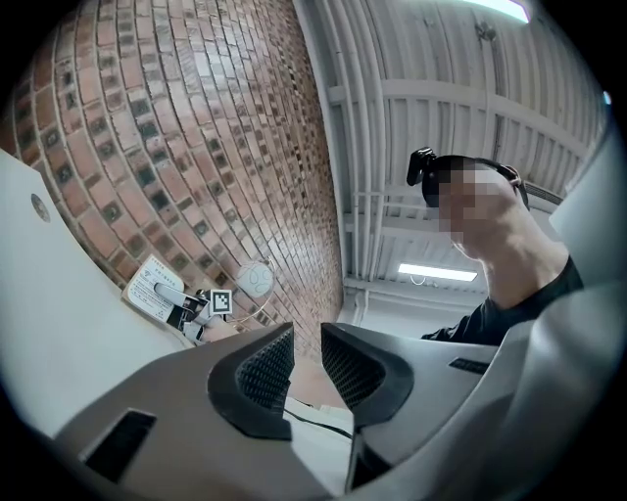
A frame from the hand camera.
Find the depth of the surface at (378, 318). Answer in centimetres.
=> I'd estimate 238.1 cm.
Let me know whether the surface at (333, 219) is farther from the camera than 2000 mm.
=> Nope
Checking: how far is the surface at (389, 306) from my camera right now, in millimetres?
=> The depth is 2461 mm.
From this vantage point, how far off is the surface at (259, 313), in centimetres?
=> 70.8 cm from the camera.
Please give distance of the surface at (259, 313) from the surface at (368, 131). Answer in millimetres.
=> approx 1592 mm
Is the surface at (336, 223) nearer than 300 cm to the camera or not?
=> Yep
